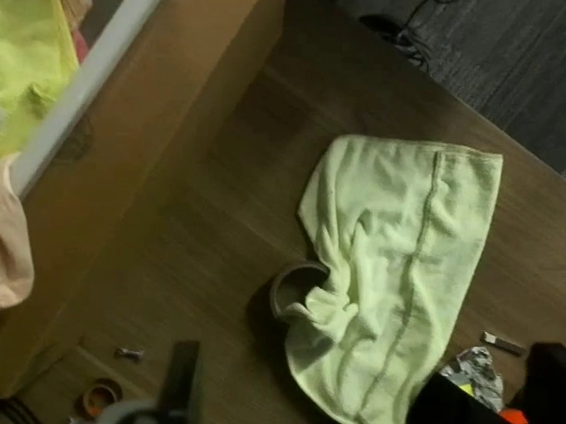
If the camera stays put, does the pale green cloth at [397, 269] need to go right or left to end up horizontally centred?
Answer: Left.
Is the pale green cloth at [397, 269] narrow enough for the jaws at an opening of 35 cm? True or false?
Answer: True.
